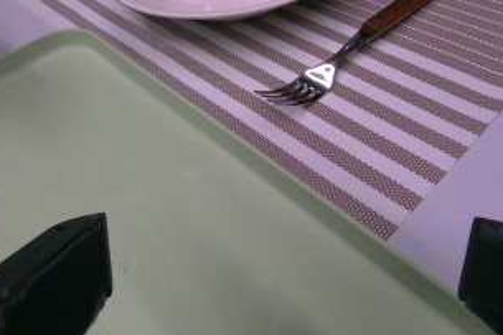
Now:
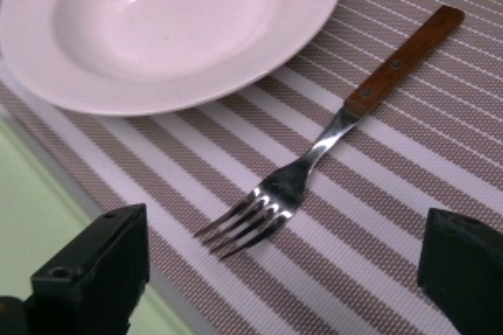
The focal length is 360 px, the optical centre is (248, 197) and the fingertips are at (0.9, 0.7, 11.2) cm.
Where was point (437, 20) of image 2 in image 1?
out of view
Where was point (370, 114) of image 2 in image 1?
[380, 37]
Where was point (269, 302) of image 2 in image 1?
[314, 147]
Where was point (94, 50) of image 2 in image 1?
out of view
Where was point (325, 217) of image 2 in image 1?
[350, 96]
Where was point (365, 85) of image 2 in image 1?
[375, 13]
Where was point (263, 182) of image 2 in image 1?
[298, 75]
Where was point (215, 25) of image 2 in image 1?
out of view
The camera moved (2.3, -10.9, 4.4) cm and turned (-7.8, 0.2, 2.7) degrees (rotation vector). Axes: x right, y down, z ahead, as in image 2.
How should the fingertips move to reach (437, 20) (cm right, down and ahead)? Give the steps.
Same point in image 1: out of view, so can't triangulate
Depth by eye ≈ 21.0 cm
Right of the camera ≈ 11.2 cm
Down from the camera ≈ -10.5 cm
From the fingertips = (right, down, depth) - fingertips = (11.2, -10.5, 21.0) - (0.9, 0.7, 11.2) = (10.3, -11.2, 9.8) cm
Is that point where the fingertips would close? no
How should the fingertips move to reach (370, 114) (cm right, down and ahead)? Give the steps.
Same point in image 1: (380, 37)
Lens distortion: small
Without the rotation = (380, 37) rotated by (7.8, -0.2, -2.7) degrees = (379, -32)
Disparity in y = -32 - 114 = -146 px
Pixels from centre = -32 - 197 = -229 px
Depth = (focal length * move down - pixels from centre * move ahead) / disparity = (360 * (-10.9) - (-229) * 4.4) / (-146) = (-3924 - (-1007.6)) / (-146) = -2916.4 / (-146) = 20.0 cm
Right of the camera = (x - centre x) * depth / focal length = (370 - 248) * 20.0 / 360 = 6.8 cm
Down from the camera = (y - centre y) * depth / focal length = (114 - 197) * 20.0 / 360 = -4.6 cm
From the fingertips = (right, down, depth) - fingertips = (6.8, -4.6, 20.0) - (0.9, 0.7, 11.2) = (5.9, -5.3, 8.8) cm
Is that point where the fingertips would close? no
